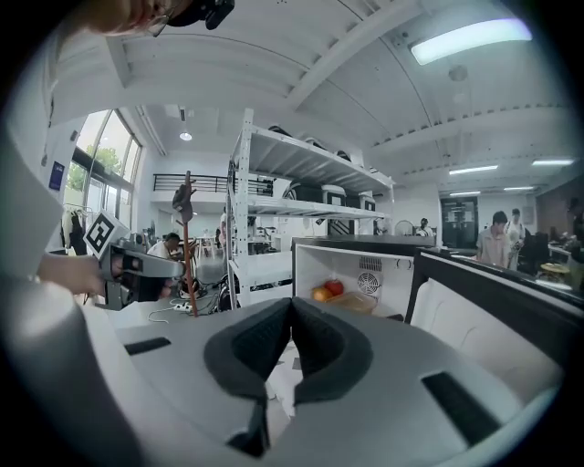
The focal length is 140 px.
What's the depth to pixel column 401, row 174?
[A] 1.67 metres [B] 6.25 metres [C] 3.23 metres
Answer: C
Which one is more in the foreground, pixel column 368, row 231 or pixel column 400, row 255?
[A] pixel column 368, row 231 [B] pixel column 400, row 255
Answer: B
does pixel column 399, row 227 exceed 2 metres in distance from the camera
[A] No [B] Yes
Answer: B
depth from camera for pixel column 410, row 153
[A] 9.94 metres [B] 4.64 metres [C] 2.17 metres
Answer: C
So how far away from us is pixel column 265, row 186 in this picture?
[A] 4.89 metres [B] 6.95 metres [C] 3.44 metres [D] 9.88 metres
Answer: B
